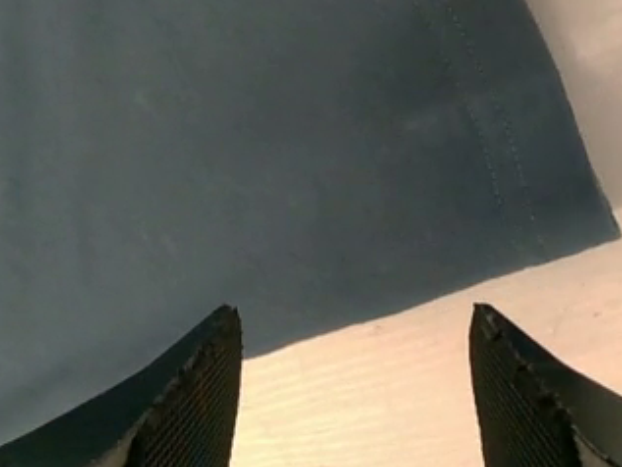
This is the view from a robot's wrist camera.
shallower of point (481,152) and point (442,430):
Point (481,152)
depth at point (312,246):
0.202 metres
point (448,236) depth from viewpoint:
0.190 metres
